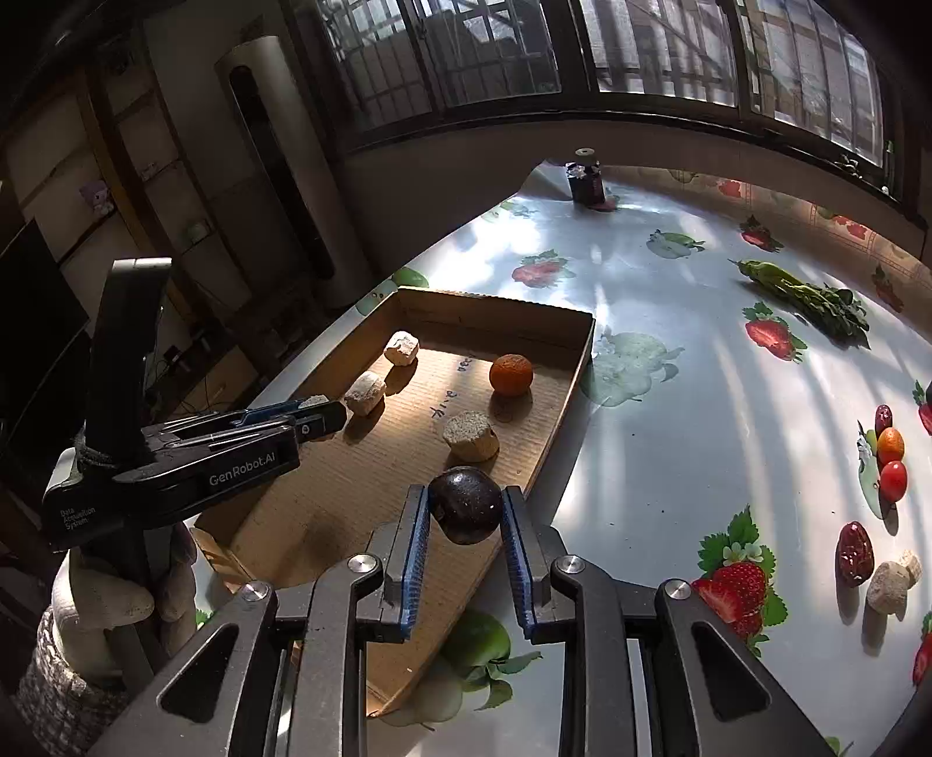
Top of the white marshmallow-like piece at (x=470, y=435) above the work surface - 2.6 cm
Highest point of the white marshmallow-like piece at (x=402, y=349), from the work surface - 2.9 cm
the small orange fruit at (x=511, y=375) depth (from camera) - 25.0 cm
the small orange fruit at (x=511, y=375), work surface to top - 2.8 cm
